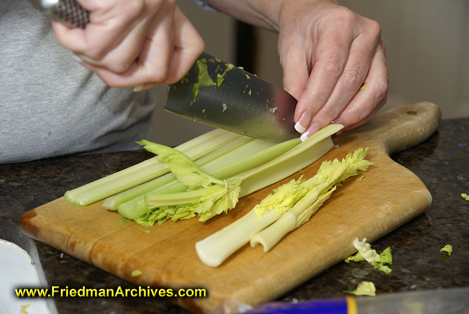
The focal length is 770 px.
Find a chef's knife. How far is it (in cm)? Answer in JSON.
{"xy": [233, 100], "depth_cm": 62.9}
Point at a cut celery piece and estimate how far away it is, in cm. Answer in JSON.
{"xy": [145, 169], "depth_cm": 63.3}
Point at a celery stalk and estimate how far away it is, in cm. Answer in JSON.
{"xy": [235, 181], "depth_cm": 58.6}
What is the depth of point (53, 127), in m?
0.695
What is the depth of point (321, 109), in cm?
68.3
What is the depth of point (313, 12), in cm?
71.6
